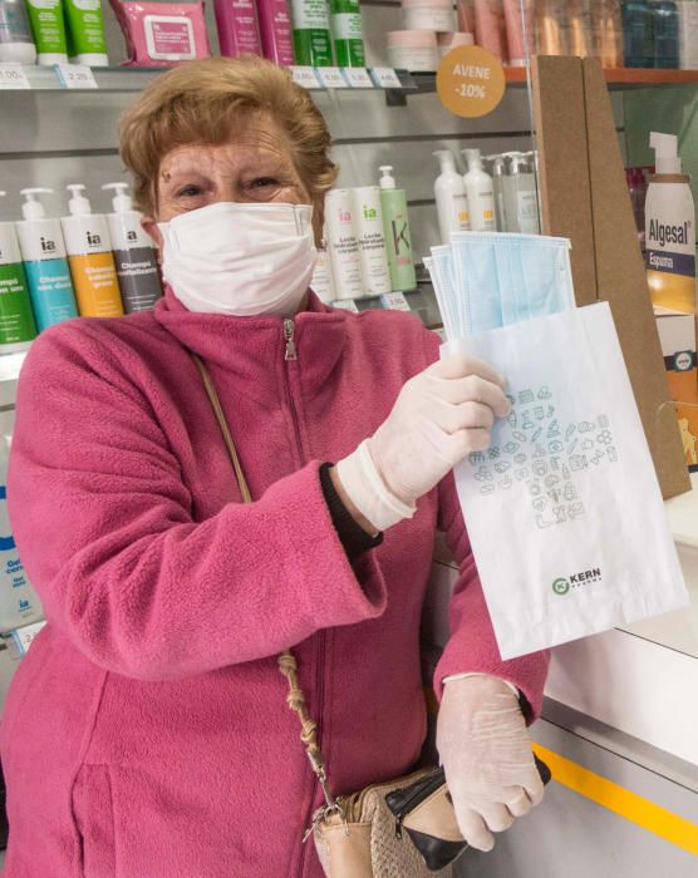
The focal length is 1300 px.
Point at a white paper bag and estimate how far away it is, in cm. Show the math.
Location: (565, 488)
Opposite edges: (553, 315), (578, 636)
Size in the image = √((578 − 553)² + (636 − 315)²) = 322 px
Actual size ≈ 26.6 cm
Depth = focal length × actual size ÷ size in the image = 1300 × 26.6 ÷ 322 = 107.4 cm
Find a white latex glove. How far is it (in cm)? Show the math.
Location: (486, 756)
Opposite edges: (475, 676), (491, 848)
Size in the image = √((491 − 475)² + (848 − 676)²) = 173 px
Actual size ≈ 15.7 cm
Depth = focal length × actual size ÷ size in the image = 1300 × 15.7 ÷ 173 = 118.0 cm
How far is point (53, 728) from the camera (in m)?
1.26
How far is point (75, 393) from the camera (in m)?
1.20
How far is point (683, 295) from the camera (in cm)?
159.7
